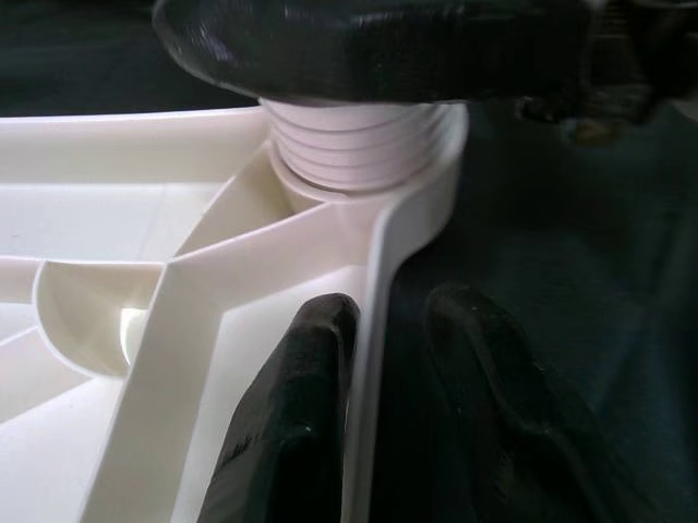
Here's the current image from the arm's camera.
pixel column 436, row 351 range from camera (cm): 8.8
distance from camera to pixel column 501, row 319 (cm): 7.6
distance pixel column 436, row 351 to pixel column 501, row 319 (cm): 1.7
range to pixel column 473, row 331 (cm): 7.2
distance between pixel column 503, row 342 and pixel column 473, row 331 (cm): 0.5
